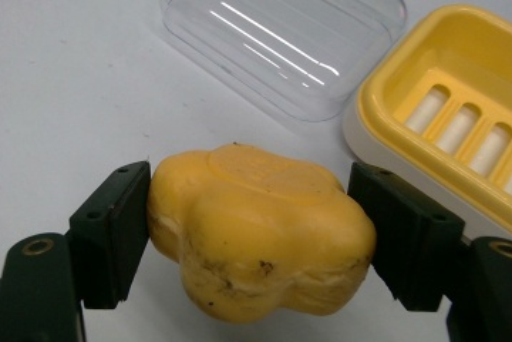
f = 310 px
Please tell me the depth of the lid @ (299, 49) as seen from the camera. Tell me briefly.
18.7 centimetres.

Is the lumpy yellow soap bar more than 7 centimetres in width?
no

Between the yellow tray and the lumpy yellow soap bar, what's closest to the camera? Answer in a sentence.
The closer one is the lumpy yellow soap bar.

